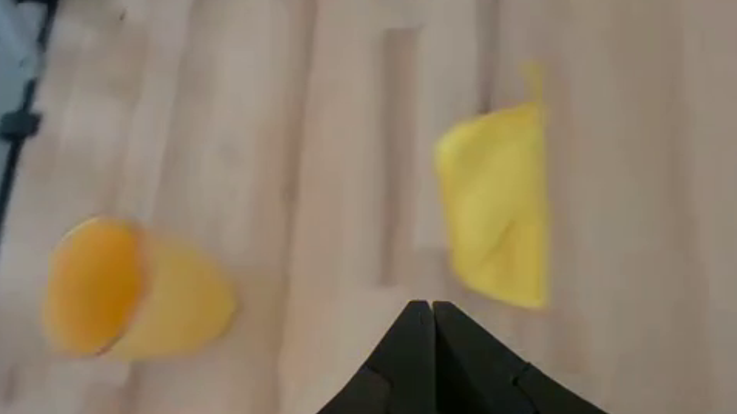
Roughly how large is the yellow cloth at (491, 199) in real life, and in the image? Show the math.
True size: about 12.0 cm
Edge pixels: (488, 115), (496, 299)
Size in the image = sqrt((496 - 488)^2 + (299 - 115)^2) = 184 px
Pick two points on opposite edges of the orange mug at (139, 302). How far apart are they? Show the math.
True size: about 7.5 cm
Edge pixels: (135, 358), (146, 230)
Size in the image = sqrt((146 - 135)^2 + (358 - 230)^2) = 128 px
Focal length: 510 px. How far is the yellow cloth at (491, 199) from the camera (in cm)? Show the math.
Distance from the camera = focal length * true size / size in the image = 510 * 12.0 / 184 = 33.3 cm
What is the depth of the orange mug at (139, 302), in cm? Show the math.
Distance from the camera = focal length * true size / size in the image = 510 * 7.5 / 128 = 29.9 cm
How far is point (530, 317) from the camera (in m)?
0.30
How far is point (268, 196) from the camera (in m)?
0.39
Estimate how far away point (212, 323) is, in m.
0.35
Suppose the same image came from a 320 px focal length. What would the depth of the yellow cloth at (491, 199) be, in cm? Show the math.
Distance from the camera = focal length * true size / size in the image = 320 * 12.0 / 184 = 20.9 cm
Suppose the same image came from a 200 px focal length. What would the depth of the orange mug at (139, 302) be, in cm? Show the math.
Distance from the camera = focal length * true size / size in the image = 200 * 7.5 / 128 = 11.7 cm
